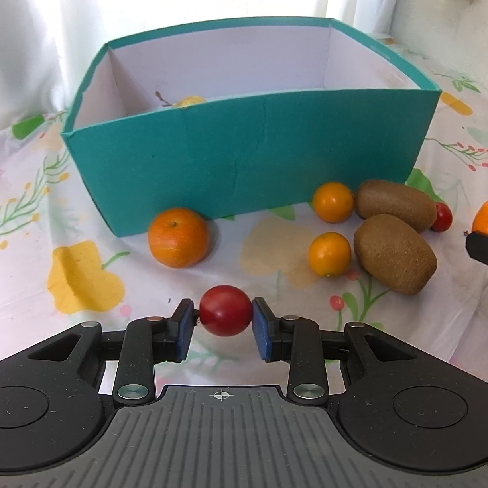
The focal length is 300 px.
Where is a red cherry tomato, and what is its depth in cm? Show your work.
Pixel: (225, 307)
Opposite edges: (225, 285), (225, 336)
Size in the image = 336 − 285 = 51 px
Physical size ≈ 2.5 cm
Depth = focal length × physical size ÷ size in the image = 300 × 2.5 ÷ 51 = 14.7 cm
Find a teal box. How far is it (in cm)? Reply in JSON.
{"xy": [309, 103], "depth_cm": 16.8}
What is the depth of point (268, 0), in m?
0.40
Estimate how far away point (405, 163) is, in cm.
23.0
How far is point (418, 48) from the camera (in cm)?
49.4
